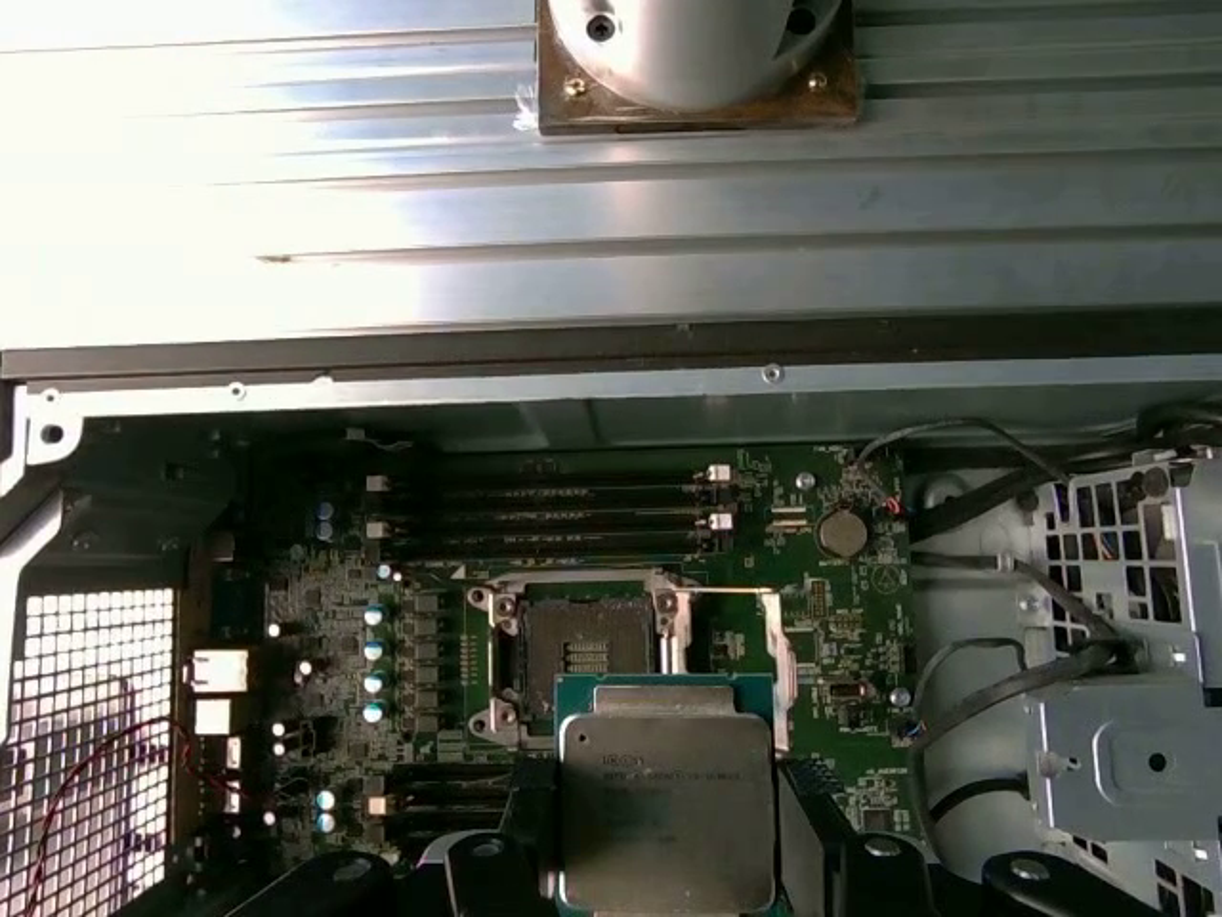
Prompt: A person stands in front of the camera, facing it. Which of their hands, right or left, is nearer to the green motherboard located at (841, 660)? Answer in JSON.
Response: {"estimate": "left"}

Prompt: If this photo were printed and then turned round through a half circle, which side would the round coin battery located at (841, 528) be on, right or left? Answer in JSON.
Response: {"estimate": "left"}

